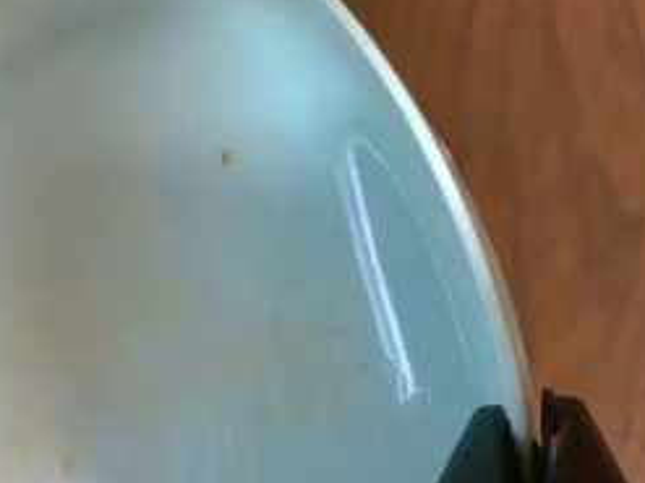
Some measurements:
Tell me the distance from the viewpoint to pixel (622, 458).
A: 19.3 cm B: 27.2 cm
A
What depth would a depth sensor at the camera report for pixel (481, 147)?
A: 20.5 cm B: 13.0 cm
A
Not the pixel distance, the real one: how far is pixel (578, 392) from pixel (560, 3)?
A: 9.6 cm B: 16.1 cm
A
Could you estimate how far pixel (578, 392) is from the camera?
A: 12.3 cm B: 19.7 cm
B
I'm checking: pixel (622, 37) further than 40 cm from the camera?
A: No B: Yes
A
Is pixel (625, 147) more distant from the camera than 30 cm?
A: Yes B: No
B
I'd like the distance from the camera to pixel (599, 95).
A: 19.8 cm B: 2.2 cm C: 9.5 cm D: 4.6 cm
A
